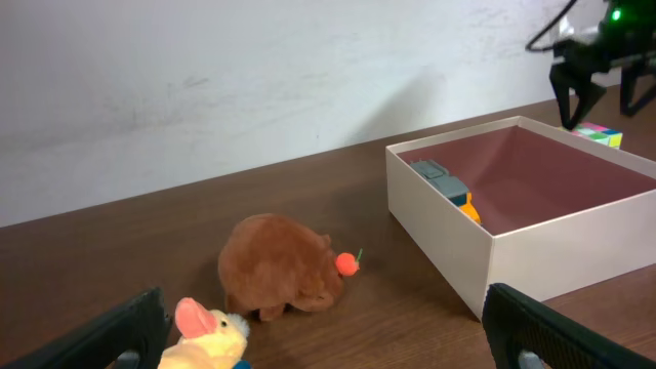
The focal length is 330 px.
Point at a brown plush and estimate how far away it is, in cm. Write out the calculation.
Position in the image: (279, 272)
Edge pixels: (219, 276), (334, 254)
Apparent span = √((334 − 219)² + (276 − 254)²) = 117 px
Physical span ≈ 10.5 cm
Depth = focal length × physical span / apparent span = 330 × 10.5 / 117 = 29.6 cm
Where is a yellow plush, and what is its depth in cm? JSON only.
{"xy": [210, 346], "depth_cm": 24.1}
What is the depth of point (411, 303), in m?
0.307
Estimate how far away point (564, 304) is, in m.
0.285
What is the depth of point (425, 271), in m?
0.341
